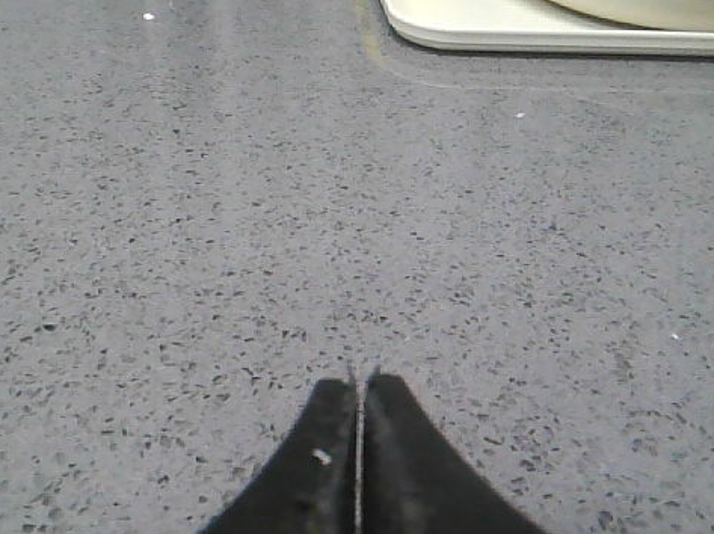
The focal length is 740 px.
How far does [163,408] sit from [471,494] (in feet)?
0.363

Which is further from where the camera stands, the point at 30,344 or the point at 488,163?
the point at 488,163

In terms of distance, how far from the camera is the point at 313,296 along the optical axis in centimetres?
21.4

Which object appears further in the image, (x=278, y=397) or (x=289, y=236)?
(x=289, y=236)

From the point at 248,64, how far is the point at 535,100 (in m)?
0.139

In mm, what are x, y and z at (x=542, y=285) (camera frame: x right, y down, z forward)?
(56, 6, 225)

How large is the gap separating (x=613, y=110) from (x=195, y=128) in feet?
0.616

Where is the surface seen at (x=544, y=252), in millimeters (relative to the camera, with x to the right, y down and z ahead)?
(61, -5, 240)

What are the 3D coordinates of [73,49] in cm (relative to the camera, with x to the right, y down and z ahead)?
(-13.8, -10.6, 36.1)

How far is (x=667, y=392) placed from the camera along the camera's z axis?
19.0cm

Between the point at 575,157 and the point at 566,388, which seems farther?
the point at 575,157

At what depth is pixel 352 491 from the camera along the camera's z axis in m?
0.103

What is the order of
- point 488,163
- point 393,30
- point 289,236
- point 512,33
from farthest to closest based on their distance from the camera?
1. point 393,30
2. point 512,33
3. point 488,163
4. point 289,236

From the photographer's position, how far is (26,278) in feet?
0.697

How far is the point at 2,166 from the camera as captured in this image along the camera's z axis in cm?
26.4

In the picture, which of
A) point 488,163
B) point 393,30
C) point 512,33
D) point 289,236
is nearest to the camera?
point 289,236

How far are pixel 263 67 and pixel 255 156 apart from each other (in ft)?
0.308

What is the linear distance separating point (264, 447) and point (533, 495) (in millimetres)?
60

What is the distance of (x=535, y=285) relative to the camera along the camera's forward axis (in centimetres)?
22.4

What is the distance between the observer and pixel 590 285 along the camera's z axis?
22.6cm

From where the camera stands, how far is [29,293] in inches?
8.15

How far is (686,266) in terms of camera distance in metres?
0.238

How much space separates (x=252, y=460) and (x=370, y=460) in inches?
2.64
